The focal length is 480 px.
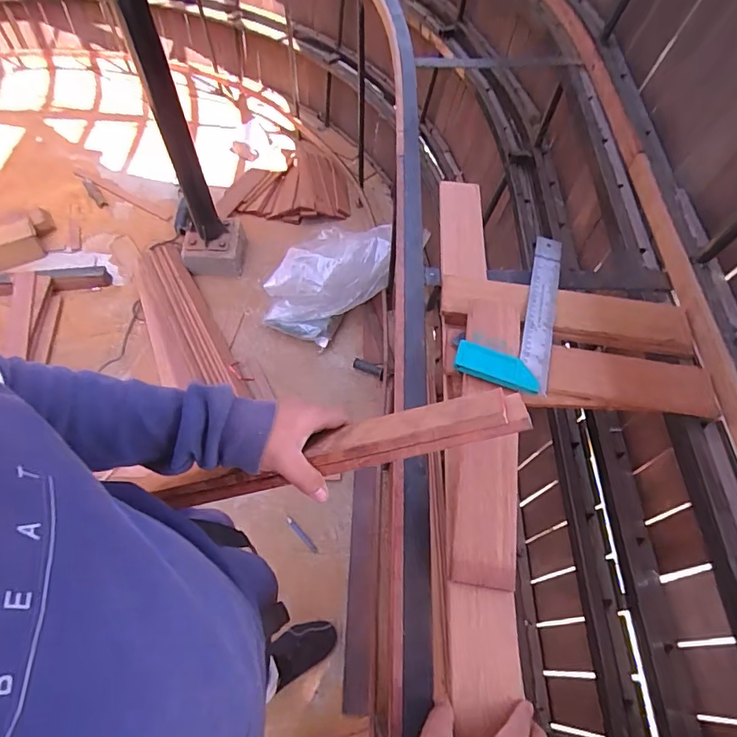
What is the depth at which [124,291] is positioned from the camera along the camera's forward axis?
1.706 m

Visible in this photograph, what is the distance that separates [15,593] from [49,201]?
2.133 m

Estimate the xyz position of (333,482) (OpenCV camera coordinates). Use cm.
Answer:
(-9.8, 31.9, 133.7)

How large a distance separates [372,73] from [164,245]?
1.068 metres

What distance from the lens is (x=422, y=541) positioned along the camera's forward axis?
497mm

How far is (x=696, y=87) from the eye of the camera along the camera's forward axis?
805 millimetres

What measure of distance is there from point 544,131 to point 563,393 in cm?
89.1

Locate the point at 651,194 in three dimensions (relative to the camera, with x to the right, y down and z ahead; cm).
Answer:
(46.9, -28.9, 79.3)

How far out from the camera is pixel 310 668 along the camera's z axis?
112.4 cm

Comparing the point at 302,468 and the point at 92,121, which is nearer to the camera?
the point at 302,468

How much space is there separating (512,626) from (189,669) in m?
0.305

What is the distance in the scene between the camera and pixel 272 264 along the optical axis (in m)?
1.604

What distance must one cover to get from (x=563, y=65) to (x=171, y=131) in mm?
1119

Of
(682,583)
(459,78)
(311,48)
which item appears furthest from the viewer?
(311,48)

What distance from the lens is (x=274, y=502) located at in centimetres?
128.9

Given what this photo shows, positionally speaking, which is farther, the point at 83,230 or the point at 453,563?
the point at 83,230

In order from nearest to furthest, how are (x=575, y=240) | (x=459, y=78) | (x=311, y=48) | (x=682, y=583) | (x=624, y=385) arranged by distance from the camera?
(x=624, y=385) → (x=682, y=583) → (x=575, y=240) → (x=459, y=78) → (x=311, y=48)

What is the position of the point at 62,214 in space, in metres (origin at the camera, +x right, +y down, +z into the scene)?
(-1.192, -0.600, 1.863)

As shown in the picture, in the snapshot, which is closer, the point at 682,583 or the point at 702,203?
the point at 682,583

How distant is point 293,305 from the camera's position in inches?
60.07

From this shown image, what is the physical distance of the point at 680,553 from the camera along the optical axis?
2.129ft

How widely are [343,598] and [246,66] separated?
238.9 cm

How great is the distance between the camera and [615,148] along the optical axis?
0.870 meters
